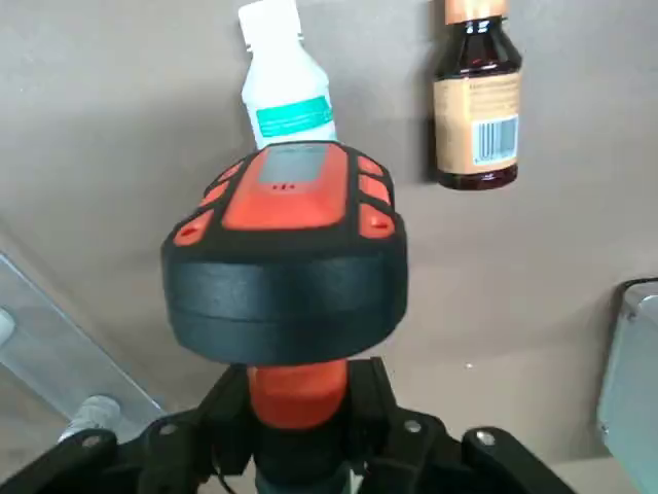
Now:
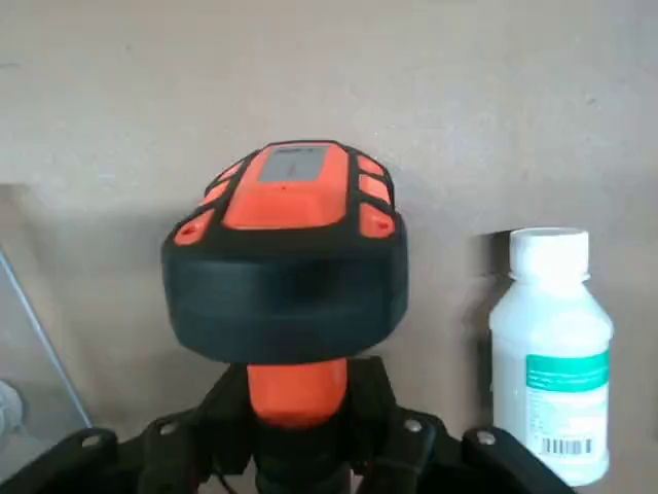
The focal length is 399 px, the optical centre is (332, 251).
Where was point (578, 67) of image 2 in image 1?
out of view
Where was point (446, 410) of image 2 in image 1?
hidden
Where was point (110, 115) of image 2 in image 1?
out of view
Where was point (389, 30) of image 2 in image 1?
out of view
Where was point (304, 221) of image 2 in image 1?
moved
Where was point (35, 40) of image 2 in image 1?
out of view
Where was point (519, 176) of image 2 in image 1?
out of view
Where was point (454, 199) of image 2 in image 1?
out of view
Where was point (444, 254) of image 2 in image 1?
[209, 42]
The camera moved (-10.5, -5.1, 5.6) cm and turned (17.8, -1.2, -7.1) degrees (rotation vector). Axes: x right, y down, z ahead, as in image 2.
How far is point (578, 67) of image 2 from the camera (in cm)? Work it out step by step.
Match in image 1: out of view, so can't triangulate
Depth by eye ≈ 17.2 cm
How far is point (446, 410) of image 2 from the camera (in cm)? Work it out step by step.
Match in image 1: hidden, so can't triangulate
Depth by eye ≈ 20.0 cm
